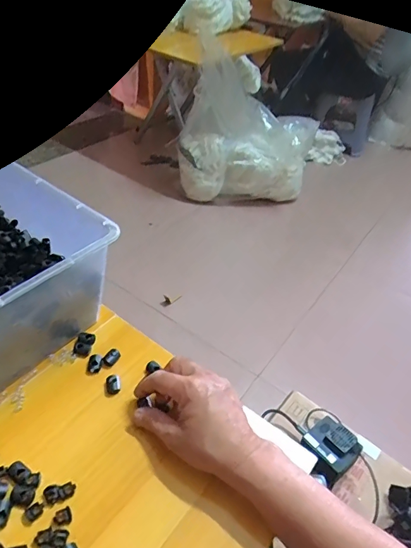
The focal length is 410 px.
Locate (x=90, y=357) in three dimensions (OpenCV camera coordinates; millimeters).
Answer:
(-136, 100, 490)

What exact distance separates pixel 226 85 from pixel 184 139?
0.26 meters

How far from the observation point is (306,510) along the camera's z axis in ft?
1.13

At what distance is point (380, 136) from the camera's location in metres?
2.16

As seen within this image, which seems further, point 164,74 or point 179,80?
point 179,80

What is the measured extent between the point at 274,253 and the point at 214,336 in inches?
14.62

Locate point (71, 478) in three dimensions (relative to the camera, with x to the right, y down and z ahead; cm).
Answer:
(-12.9, 19.5, 39.5)

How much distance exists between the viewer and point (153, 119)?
1870 mm

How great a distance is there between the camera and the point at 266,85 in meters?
2.52

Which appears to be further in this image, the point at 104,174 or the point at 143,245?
the point at 104,174

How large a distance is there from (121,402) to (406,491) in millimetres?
492

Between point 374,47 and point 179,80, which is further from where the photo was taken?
point 179,80

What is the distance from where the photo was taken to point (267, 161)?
1518 millimetres

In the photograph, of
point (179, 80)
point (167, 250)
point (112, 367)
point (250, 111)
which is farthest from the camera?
point (179, 80)

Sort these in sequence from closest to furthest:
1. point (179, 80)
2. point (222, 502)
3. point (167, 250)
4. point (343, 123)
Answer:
point (222, 502) → point (167, 250) → point (179, 80) → point (343, 123)

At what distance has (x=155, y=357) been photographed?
0.50 m

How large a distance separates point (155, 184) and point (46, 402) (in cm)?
153.2

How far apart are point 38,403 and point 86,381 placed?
0.05 m

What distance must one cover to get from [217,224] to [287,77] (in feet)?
3.47

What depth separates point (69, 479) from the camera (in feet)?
1.29

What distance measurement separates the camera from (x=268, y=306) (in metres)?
1.52

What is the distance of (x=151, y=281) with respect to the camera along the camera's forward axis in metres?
1.30

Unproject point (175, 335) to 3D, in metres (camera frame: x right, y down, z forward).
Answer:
(-0.090, 0.182, 1.234)
